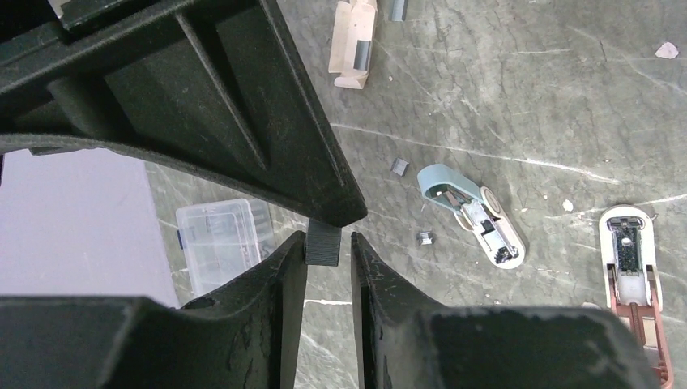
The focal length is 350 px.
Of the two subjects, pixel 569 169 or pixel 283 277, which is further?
pixel 569 169

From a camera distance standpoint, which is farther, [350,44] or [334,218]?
[350,44]

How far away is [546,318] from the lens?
33mm

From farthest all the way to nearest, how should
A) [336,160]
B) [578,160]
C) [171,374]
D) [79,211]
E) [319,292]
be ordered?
[79,211] > [319,292] > [578,160] > [336,160] > [171,374]

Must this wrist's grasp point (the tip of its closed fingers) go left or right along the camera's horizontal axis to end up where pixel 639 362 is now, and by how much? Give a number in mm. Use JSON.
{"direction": "right", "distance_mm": 33}

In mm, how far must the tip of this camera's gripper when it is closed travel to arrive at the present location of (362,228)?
204

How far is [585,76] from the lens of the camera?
0.230 m

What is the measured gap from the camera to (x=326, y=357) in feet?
1.353

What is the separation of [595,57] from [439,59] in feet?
0.344

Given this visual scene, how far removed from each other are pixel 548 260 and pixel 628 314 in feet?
0.187

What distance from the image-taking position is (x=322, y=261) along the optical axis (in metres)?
0.126

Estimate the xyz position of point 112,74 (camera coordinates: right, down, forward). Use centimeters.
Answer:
(-6.7, -3.5, 10.1)

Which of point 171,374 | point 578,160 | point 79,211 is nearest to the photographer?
point 171,374

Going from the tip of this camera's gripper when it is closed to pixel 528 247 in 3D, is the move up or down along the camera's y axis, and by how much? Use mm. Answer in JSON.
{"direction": "down", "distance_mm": 22}

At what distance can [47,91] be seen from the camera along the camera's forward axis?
0.096 meters

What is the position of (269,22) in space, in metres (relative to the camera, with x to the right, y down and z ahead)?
(-0.020, -0.049, 0.097)

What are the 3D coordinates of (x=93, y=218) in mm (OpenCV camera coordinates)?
(-366, 32, 509)

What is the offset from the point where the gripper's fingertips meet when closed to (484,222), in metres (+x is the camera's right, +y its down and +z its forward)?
(0.114, 0.002, 0.116)

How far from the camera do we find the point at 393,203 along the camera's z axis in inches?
12.87

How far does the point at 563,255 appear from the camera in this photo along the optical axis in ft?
0.837

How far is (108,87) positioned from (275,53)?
5.0 centimetres

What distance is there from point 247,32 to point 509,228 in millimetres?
236

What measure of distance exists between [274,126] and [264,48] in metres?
0.023

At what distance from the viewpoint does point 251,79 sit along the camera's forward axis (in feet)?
0.342

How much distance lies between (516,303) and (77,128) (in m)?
0.301

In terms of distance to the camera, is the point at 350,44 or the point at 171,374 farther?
the point at 350,44

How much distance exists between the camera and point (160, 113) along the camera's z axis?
0.345 feet
